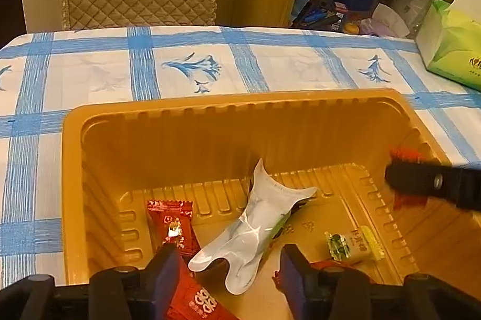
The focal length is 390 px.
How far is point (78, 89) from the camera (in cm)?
35.5
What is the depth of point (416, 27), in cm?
113.4
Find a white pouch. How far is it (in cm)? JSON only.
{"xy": [246, 237], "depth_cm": 24.8}
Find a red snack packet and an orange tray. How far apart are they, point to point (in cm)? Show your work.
Red snack packet: at (173, 216), depth ≈ 26.2 cm
Orange tray: at (196, 150), depth ≈ 28.6 cm
Offset in the image plane ≈ 4.8 cm
Depth offset = 28.6 − 26.2 = 2.4 cm
Distance = √(offset in the image plane² + depth offset²) = √(4.8² + 2.4²) = 5.4 cm
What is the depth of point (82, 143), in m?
0.23
